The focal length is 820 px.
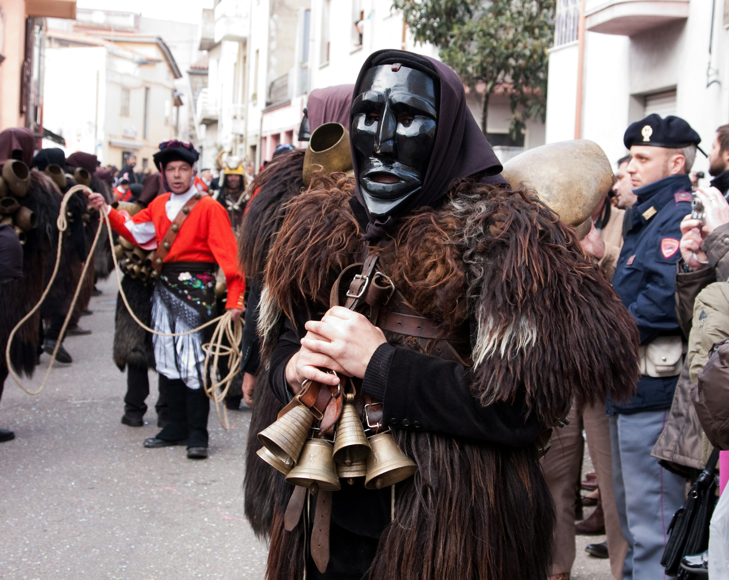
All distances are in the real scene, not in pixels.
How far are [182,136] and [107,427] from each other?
185ft

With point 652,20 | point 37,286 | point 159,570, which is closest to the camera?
point 159,570

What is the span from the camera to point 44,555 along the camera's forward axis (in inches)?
157

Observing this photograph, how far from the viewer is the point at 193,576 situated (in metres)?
3.89

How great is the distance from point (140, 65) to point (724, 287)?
5072 centimetres

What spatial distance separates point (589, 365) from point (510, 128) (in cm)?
1269

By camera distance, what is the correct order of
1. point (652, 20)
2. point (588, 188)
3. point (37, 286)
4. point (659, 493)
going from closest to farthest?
point (588, 188)
point (659, 493)
point (37, 286)
point (652, 20)

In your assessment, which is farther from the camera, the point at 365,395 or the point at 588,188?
the point at 588,188

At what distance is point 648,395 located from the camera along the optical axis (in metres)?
3.28

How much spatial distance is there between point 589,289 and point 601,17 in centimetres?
813

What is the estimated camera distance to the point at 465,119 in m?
2.08

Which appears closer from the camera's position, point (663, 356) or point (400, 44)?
point (663, 356)

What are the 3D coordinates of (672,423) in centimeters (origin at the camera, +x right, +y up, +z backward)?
(116, -50, -307)

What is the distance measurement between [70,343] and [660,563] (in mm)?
7674

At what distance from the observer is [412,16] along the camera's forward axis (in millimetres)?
13463

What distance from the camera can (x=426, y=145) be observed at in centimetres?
198

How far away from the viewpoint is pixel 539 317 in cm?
179

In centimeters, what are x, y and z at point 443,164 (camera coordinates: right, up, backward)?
(19, 31, -200)

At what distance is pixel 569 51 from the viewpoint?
1108 cm

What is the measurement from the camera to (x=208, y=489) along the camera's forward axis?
505 cm

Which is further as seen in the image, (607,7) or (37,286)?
(607,7)

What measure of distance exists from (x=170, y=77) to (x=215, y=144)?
788 inches

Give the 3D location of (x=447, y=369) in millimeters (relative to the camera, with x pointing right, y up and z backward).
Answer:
(188, -181, -1857)
